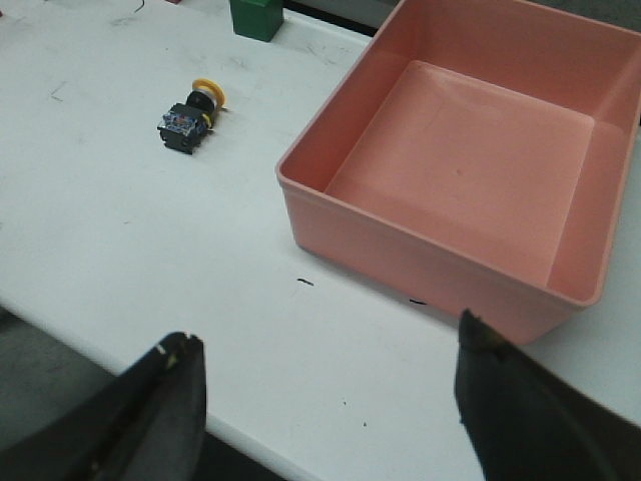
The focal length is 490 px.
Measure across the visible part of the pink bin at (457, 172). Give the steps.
Physical span ≈ 23.6 cm
Edge pixels: (317, 114), (620, 200)
Span in pixels = √((620 - 317)² + (200 - 114)²) = 315 px
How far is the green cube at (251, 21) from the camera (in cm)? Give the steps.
Physical span ≈ 6.2 cm
Edge pixels: (232, 21), (282, 21)
Span in pixels = 282 - 232 = 50 px
Depth = focal length × physical span / span in pixels = 490 × 6.2 / 50 = 60.8 cm
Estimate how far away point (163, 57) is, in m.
0.599
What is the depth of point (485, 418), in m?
0.098
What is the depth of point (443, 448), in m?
0.358
